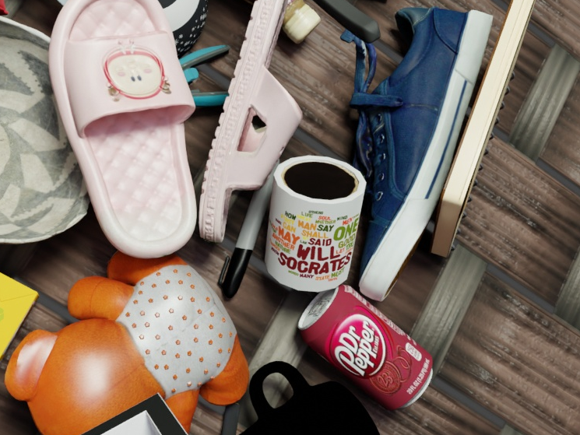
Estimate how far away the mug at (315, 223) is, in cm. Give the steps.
Edges: (315, 155), (315, 292)
Actual size across the line of sight: about 11.8 cm
Apparent size = 292 - 155 = 137 px
Focal length: about 710 px
Distance = focal length * actual size / apparent size = 710 * 11.8 / 137 = 61.2 cm
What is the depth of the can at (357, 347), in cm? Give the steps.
Edges: (311, 300), (422, 394)
Actual size across the line of sight: about 12.8 cm
Apparent size = sqrt((422 - 311)^2 + (394 - 300)^2) = 145 px
Distance = focal length * actual size / apparent size = 710 * 12.8 / 145 = 62.7 cm
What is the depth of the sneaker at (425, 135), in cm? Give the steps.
Edges: (445, 8), (365, 297)
Actual size across the line of sight: about 27.5 cm
Apparent size = sqrt((445 - 365)^2 + (297 - 8)^2) = 300 px
Distance = focal length * actual size / apparent size = 710 * 27.5 / 300 = 65.1 cm
